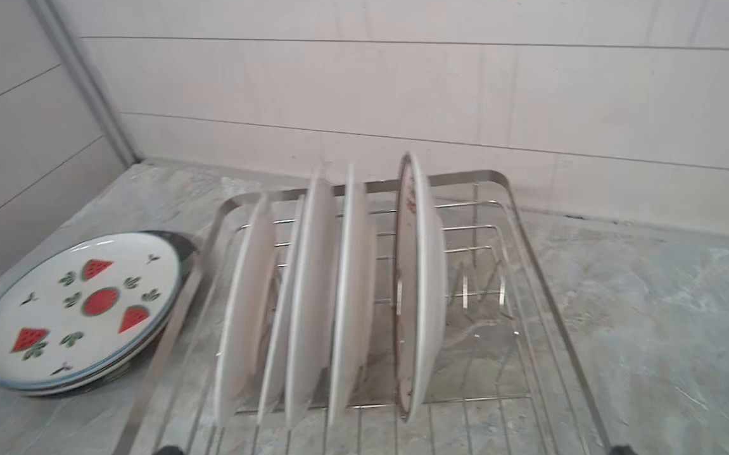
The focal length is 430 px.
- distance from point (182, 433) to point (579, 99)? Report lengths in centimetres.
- approximately 52.4 centimetres
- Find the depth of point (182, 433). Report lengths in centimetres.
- approximately 41.3 centimetres
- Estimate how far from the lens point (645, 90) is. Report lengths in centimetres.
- approximately 43.7 centimetres
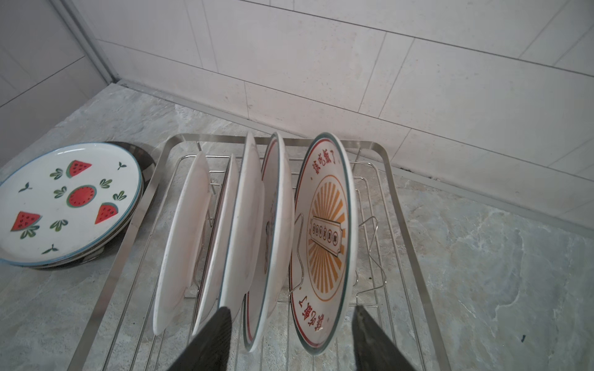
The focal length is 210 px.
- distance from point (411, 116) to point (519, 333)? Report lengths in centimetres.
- approximately 33.2 centimetres
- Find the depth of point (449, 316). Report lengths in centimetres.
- approximately 29.4 centimetres
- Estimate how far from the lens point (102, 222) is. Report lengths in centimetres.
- approximately 31.6 centimetres
